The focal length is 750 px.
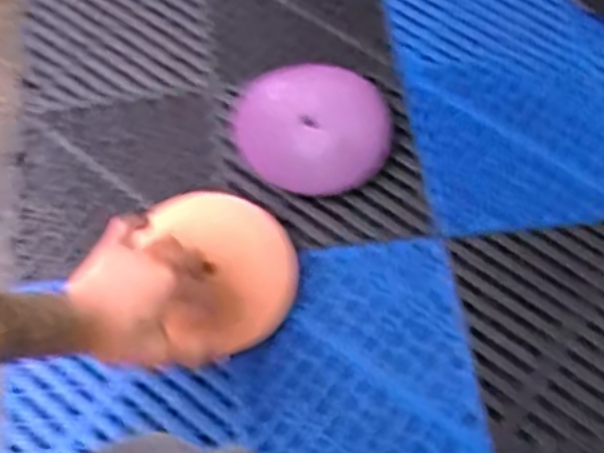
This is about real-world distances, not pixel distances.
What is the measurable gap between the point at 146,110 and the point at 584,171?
0.447 meters

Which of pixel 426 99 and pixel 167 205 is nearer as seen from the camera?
pixel 167 205

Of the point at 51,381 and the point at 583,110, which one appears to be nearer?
the point at 51,381

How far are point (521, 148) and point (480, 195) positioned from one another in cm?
7.6

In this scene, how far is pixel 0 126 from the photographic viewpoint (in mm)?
779

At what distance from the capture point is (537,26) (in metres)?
0.831

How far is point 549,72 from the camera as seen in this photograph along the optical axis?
0.787m

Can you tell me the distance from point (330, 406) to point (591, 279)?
26.4 cm

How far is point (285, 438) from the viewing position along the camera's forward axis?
62.0cm

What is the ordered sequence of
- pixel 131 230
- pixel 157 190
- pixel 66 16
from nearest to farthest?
pixel 131 230 → pixel 157 190 → pixel 66 16

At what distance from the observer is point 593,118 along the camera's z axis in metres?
0.763

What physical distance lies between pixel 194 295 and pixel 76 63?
1.074 ft

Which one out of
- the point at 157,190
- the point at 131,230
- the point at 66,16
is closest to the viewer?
the point at 131,230

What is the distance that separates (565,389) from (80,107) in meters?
0.542

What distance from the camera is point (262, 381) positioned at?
0.639 meters

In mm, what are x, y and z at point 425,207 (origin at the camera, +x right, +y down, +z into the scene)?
(119, -18, 715)

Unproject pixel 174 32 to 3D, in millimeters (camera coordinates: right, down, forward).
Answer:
(-142, -216, 827)

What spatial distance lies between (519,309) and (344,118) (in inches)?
9.64

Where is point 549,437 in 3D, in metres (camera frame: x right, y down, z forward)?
(0.205, 0.175, 0.620)

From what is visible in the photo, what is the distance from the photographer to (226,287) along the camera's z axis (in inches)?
25.79

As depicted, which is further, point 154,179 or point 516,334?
point 154,179

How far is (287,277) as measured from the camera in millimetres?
666

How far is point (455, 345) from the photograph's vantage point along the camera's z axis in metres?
0.650
